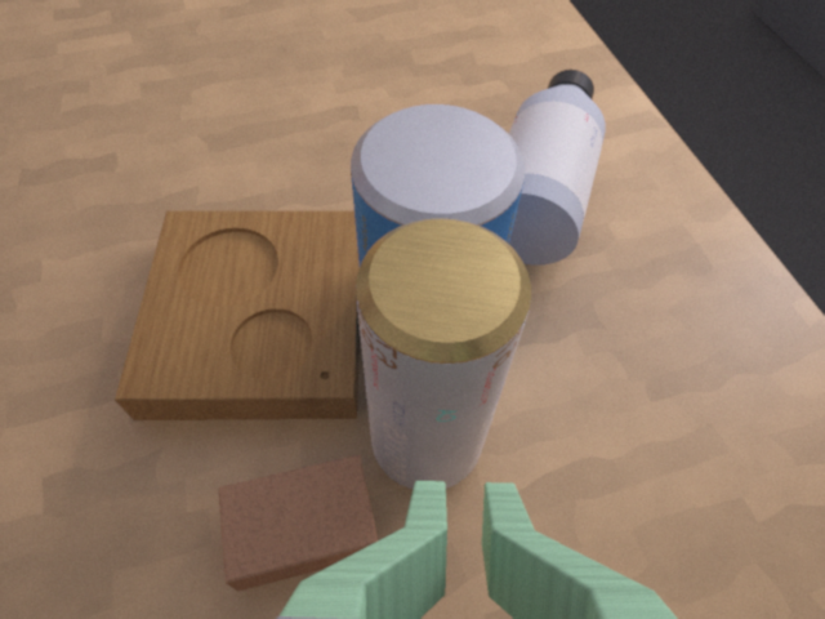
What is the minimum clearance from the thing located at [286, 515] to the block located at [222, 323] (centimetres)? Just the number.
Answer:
2.6
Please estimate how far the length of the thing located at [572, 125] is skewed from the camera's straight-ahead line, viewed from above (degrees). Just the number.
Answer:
17
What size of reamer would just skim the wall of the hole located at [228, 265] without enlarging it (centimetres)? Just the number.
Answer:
5.2
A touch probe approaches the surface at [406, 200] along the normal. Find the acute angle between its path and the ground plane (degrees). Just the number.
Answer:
88
